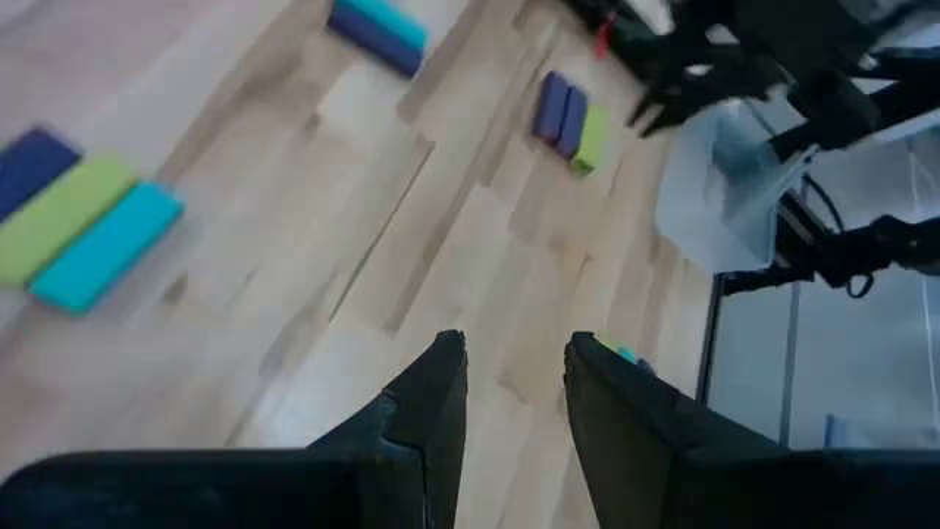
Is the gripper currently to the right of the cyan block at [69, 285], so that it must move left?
Yes

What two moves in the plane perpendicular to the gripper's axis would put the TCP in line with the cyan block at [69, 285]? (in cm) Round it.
Left by 21 centimeters / down by 3 centimeters

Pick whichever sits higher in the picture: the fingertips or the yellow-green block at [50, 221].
The yellow-green block at [50, 221]

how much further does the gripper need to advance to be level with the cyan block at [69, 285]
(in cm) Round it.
Approx. 12 centimeters

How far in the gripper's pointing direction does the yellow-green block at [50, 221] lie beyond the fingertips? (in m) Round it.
Approx. 0.13 meters

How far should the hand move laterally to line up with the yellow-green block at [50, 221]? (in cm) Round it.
Left by 22 centimeters

